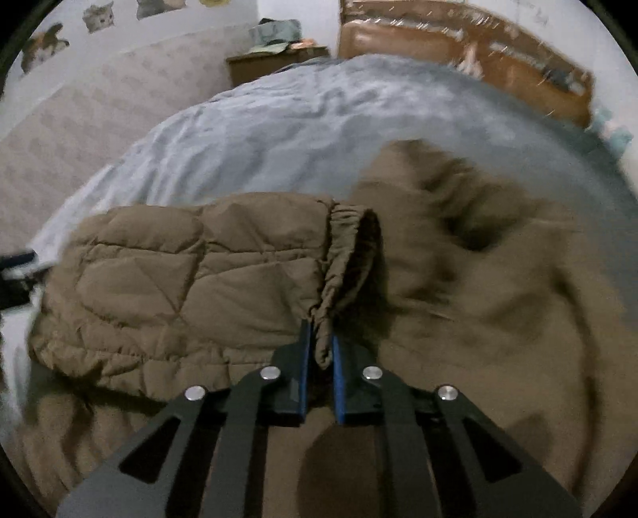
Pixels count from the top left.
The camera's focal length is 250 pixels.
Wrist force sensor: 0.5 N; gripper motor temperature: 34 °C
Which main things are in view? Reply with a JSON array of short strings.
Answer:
["jacket", "bed", "blanket", "headboard", "bedside table", "animal pictures on the wall", "gripper"]
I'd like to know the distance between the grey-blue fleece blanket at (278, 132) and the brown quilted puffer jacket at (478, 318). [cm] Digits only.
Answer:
40.3
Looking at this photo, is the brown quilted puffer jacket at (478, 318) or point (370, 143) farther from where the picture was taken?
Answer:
point (370, 143)
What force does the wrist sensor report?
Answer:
The wrist force sensor reports 0.5 N.
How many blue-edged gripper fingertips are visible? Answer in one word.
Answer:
Two
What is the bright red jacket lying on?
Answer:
The jacket is brown, not bright red, and it is lying on a bed with a grey-blue cover.
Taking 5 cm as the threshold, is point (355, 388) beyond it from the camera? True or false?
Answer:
true
